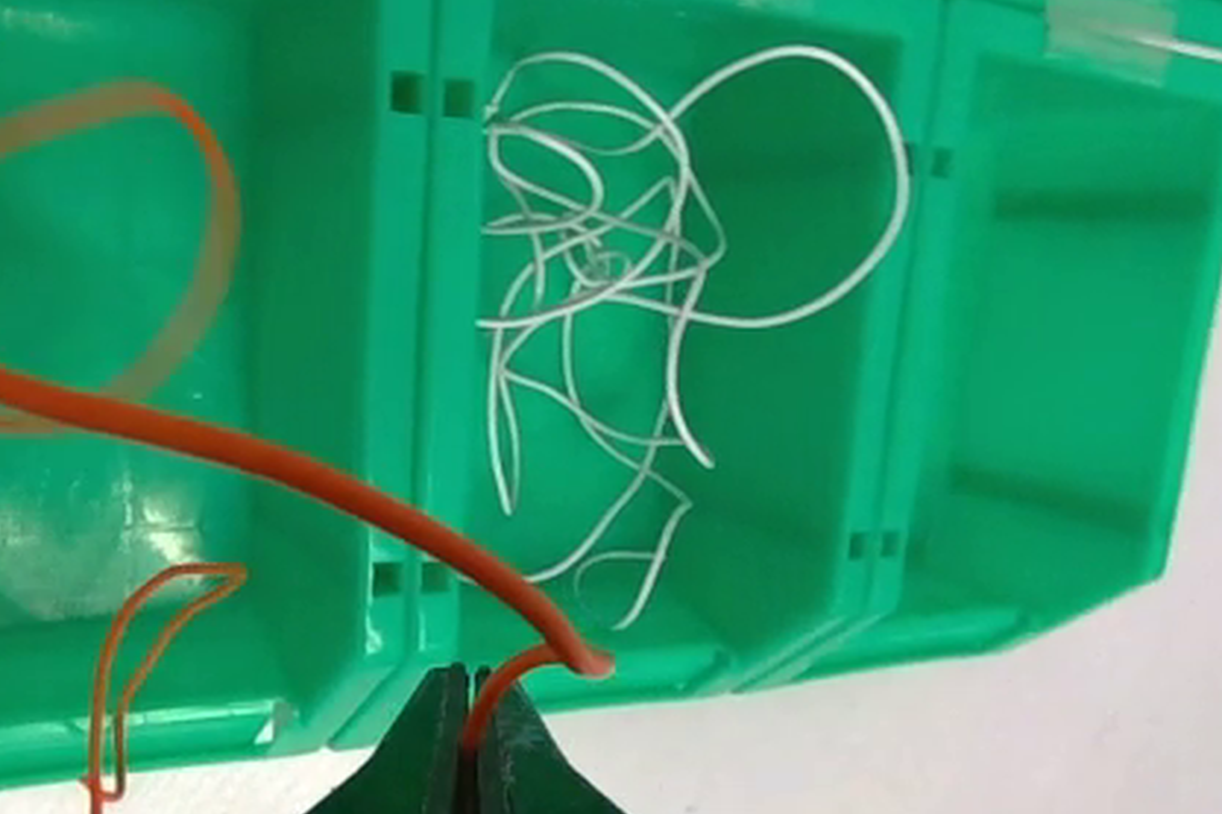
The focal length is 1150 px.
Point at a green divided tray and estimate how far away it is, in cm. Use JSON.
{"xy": [1076, 215], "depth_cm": 34.1}
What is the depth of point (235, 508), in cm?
28.3
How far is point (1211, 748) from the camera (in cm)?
51.7
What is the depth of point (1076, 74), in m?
0.273
